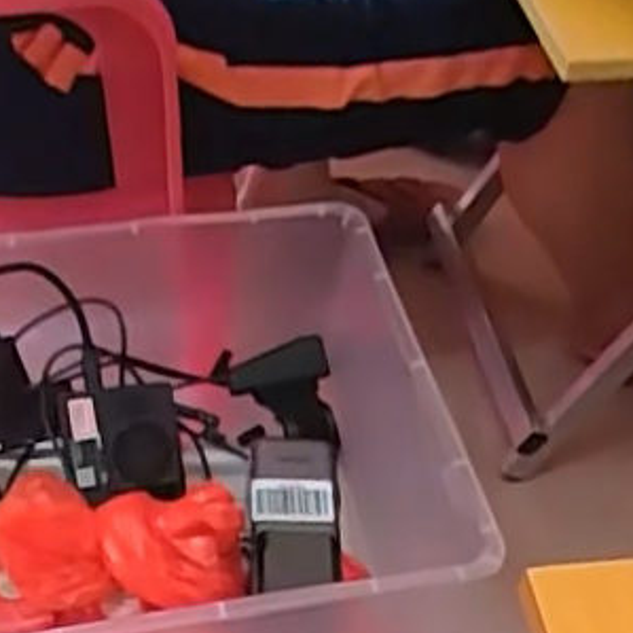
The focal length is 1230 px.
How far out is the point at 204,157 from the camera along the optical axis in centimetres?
88.4

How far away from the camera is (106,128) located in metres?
0.809

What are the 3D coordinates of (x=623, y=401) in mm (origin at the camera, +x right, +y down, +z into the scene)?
(307, 85, 1235)

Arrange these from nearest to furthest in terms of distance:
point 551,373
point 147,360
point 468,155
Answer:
1. point 147,360
2. point 551,373
3. point 468,155

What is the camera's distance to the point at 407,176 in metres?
1.402

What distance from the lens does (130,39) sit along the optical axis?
0.752 metres

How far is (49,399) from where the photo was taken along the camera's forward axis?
79.5 cm

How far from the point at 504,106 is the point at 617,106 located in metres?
0.088

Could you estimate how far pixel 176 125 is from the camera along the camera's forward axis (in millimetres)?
838

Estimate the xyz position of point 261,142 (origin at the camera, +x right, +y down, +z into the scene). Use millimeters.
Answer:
(-39, -121, 874)

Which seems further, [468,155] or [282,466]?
[468,155]

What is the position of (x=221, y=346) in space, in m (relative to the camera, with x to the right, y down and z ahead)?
(-0.066, 0.021, 0.861)

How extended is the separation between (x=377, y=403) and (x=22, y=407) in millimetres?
243

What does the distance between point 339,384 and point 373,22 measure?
268 millimetres

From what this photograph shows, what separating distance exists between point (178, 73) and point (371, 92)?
0.135 metres

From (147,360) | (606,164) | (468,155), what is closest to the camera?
(147,360)

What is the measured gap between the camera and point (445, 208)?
1336mm

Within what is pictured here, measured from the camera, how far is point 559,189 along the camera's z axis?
3.420 ft

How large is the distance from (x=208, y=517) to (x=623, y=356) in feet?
1.579

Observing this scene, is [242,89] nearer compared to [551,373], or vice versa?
[242,89]

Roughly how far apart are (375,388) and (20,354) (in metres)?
0.243

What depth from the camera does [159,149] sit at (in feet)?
2.700
